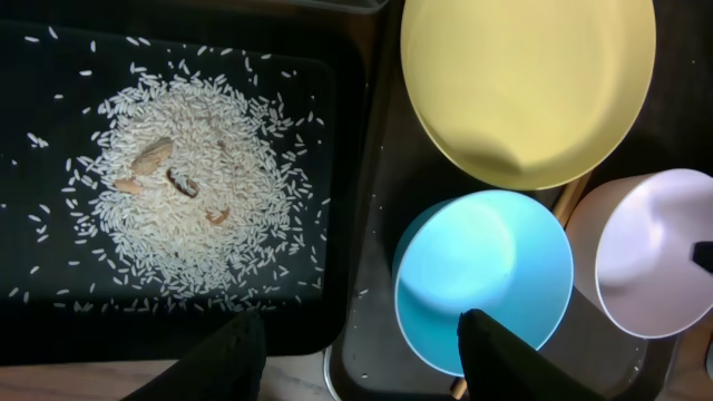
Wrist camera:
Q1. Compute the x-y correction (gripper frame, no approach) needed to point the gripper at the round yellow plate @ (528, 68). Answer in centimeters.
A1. 11.9 centimeters right; 4.5 centimeters up

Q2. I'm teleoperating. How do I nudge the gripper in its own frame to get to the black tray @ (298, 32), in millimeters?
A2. 37 millimeters left; 68 millimeters up; 172 millimeters forward

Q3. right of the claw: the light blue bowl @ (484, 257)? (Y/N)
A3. Y

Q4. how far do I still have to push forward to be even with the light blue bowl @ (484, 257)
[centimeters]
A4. approx. 15.3 centimeters

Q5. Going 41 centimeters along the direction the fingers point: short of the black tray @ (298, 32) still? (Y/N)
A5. N

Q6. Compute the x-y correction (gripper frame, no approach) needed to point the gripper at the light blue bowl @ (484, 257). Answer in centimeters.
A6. 9.3 centimeters right; 8.5 centimeters down

